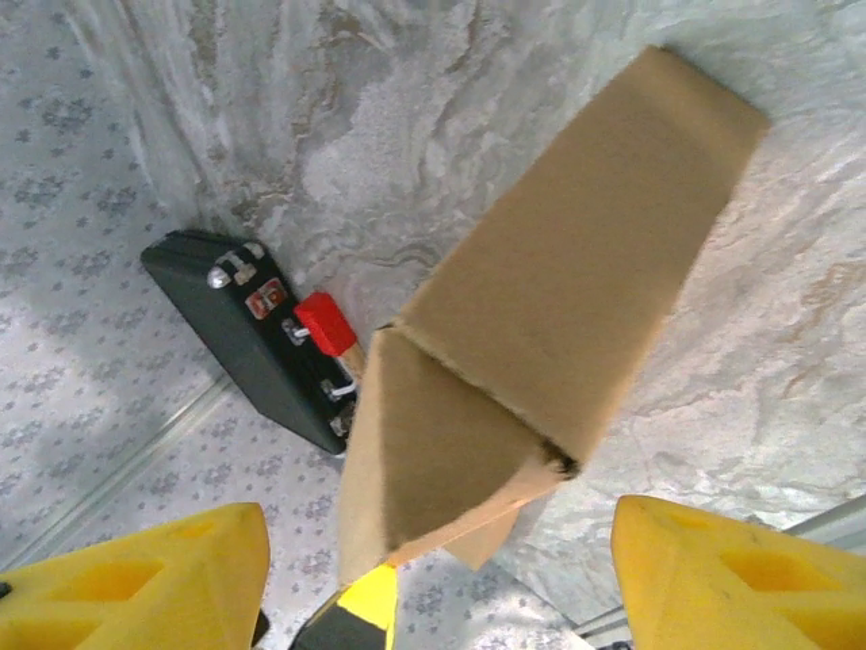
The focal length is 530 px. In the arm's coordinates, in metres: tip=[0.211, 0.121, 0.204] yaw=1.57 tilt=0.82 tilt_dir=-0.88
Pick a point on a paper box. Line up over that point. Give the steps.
Paper box: at (497, 378)
Where the gripper would land: (785, 82)
Gap right in the image ≈ -0.010 m
Gap up in the image ≈ -0.004 m
Image right, in the arm's axes = (cos(yaw), sin(yaw)) = (cos(1.57), sin(1.57)) = (0.001, 1.000)
Image up, in the arm's axes = (-sin(yaw), cos(yaw)) = (-1.000, 0.001)
Move = gap right × image right + gap up × image up = -0.010 × (0.001, 1.000) + (-0.004) × (-1.000, 0.001) = (0.004, -0.010) m
Goal = tip + move = (0.211, 0.121) + (0.004, -0.010) = (0.215, 0.111) m
Length of the move = √(0.004² + (-0.010)²) = 0.011 m
Lined up to begin with (within 0.02 m)? 0.011 < 0.02, so yes
